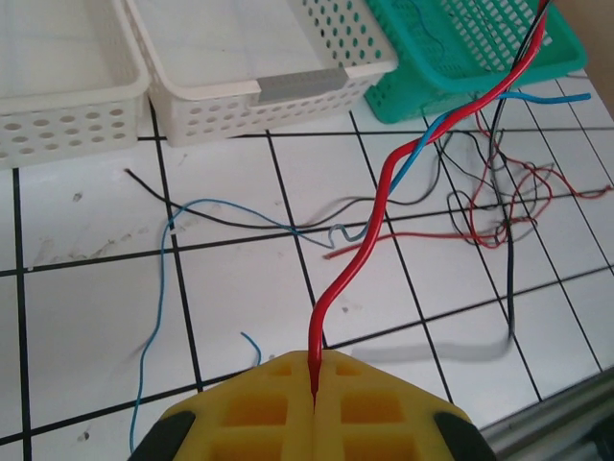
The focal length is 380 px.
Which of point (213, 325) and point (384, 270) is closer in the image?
point (213, 325)

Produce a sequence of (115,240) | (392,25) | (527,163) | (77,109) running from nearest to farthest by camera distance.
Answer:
1. (77,109)
2. (115,240)
3. (392,25)
4. (527,163)

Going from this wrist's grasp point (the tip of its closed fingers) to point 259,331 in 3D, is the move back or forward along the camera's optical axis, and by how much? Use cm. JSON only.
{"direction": "forward", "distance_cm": 19.6}

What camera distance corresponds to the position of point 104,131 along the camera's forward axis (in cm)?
26.9

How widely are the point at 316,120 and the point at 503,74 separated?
7.00 inches

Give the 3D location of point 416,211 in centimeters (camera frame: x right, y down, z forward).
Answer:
(11.4, -2.1, 38.8)

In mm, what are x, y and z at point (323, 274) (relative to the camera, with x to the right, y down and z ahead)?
(16, 35, 326)

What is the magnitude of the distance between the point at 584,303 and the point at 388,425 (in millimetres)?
476

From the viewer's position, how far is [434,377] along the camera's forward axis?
12.82 inches

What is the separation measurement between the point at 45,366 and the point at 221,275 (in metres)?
0.12

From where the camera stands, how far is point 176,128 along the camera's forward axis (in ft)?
0.95

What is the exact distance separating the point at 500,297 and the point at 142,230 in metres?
0.34

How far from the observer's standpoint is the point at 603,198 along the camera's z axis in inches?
20.28

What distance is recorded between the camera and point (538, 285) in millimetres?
410

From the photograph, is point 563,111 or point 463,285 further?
point 563,111

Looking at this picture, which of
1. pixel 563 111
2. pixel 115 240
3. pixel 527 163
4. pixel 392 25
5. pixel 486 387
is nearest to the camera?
pixel 115 240

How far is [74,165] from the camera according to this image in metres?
0.29

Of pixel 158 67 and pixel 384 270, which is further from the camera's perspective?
pixel 384 270

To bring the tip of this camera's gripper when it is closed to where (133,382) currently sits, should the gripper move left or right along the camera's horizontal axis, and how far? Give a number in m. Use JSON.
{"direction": "left", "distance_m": 0.115}

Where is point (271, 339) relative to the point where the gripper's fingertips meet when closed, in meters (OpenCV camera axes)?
(-0.028, 0.047, 0.197)

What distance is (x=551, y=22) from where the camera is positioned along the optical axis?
43.2 cm

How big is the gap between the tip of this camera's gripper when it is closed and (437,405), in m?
0.04

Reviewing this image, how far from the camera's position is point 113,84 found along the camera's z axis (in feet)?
1.04

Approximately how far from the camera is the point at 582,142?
54.8 cm

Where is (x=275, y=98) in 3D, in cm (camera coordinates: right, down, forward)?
(-2.2, -10.1, 28.4)

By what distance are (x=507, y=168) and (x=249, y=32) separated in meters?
0.34

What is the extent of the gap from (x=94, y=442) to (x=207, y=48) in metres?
0.34
